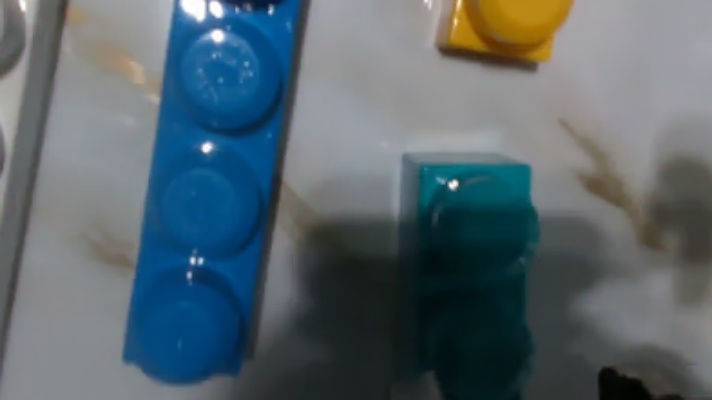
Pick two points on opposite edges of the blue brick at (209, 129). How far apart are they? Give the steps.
Actual size ~ 3.1 cm
Edges: (159, 122), (280, 139)
Apparent size = sqrt((280 - 159)**2 + (139 - 122)**2) = 122 px
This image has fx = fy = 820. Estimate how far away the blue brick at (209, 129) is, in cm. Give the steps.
Distance = focal length * actual size / apparent size = 820 * 3.1 / 122 = 20.8 cm
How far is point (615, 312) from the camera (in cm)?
27.4
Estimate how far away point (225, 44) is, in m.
0.193
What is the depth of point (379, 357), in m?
0.265
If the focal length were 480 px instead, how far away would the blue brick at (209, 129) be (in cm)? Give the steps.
Distance = focal length * actual size / apparent size = 480 * 3.1 / 122 = 12.2 cm
